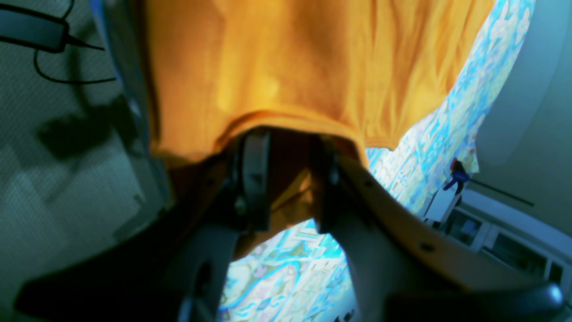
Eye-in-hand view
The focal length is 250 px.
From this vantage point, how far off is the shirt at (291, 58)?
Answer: Around 9.9 cm.
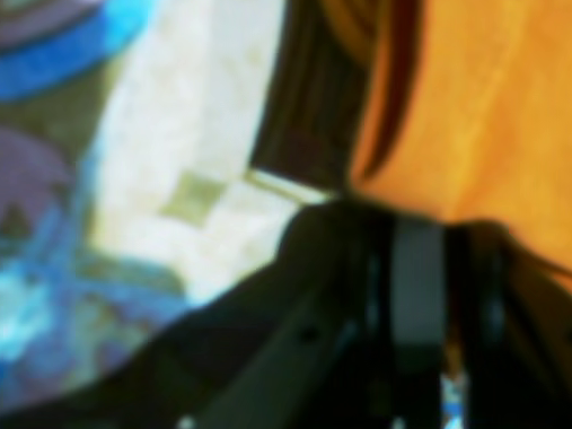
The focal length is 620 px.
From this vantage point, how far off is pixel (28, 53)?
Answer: Around 7.9 cm.
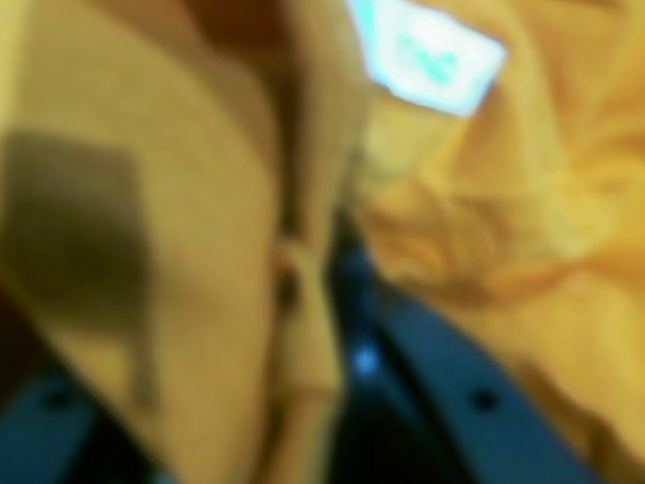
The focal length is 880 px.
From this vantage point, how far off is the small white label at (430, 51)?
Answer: Around 13.9 cm.
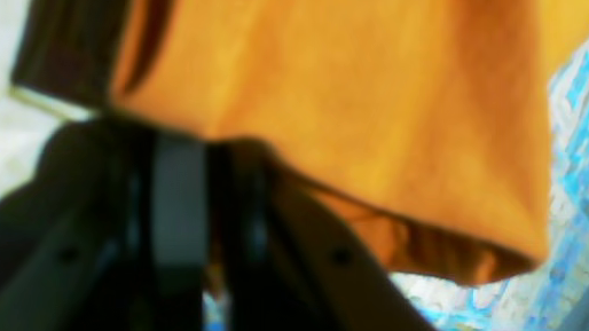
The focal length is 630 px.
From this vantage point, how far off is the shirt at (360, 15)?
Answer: Around 12.4 cm.
